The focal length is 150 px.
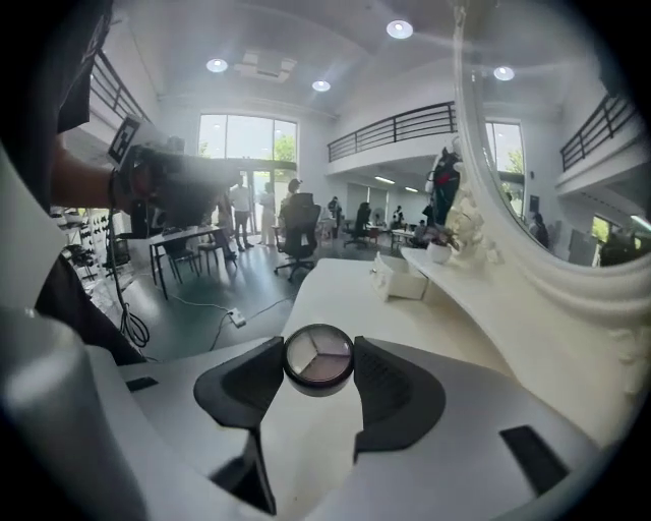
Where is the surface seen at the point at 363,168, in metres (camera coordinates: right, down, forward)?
(1.189, -2.850, 4.203)

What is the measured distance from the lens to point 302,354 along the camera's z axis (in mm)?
98

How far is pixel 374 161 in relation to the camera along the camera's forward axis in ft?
12.132

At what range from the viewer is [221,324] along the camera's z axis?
1175mm

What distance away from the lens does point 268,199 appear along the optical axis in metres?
3.589

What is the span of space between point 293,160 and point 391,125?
10.331 ft

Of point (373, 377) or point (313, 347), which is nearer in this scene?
point (373, 377)

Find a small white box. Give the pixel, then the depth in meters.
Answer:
(402, 277), 0.336 meters

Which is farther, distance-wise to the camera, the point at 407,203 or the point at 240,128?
the point at 407,203

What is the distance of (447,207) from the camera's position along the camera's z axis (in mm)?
744

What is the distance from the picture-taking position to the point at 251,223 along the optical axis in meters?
4.208

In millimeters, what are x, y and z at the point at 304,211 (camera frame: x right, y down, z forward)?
(-251, -638, 1874)

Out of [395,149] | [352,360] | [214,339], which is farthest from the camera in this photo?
[395,149]

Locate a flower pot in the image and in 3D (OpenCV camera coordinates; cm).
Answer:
[439, 250], at (28.4, -2.7, 32.8)

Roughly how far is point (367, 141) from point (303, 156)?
6.918 feet

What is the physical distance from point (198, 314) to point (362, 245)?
12.757 feet

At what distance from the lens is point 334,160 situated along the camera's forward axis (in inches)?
189.26

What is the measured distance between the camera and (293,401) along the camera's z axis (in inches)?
5.38

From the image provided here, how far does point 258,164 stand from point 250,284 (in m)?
4.059
